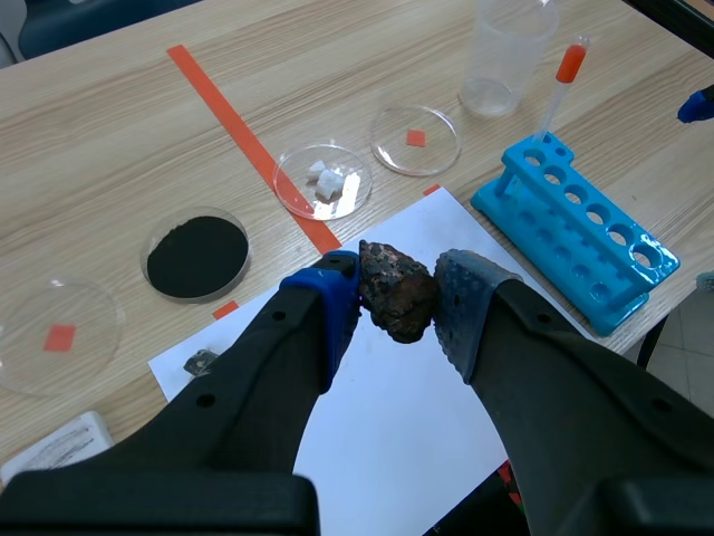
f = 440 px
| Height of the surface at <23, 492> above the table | 27.2cm |
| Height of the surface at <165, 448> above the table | 25.6cm |
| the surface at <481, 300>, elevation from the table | 23.1cm |
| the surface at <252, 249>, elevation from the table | 0.0cm |
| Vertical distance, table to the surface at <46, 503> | 27.3cm |
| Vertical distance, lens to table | 32.8cm |
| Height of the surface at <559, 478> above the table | 23.6cm |
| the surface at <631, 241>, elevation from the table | 7.1cm |
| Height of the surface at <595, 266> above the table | 1.6cm |
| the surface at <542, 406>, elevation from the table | 23.8cm |
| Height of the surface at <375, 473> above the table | 0.0cm |
